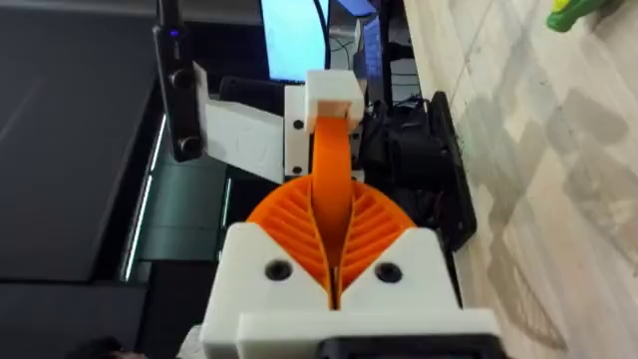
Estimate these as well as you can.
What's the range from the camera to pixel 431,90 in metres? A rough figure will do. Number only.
0.5

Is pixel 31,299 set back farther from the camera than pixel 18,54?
No.

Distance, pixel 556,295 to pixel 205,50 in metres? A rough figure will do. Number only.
3.2

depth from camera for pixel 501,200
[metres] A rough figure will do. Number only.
0.3

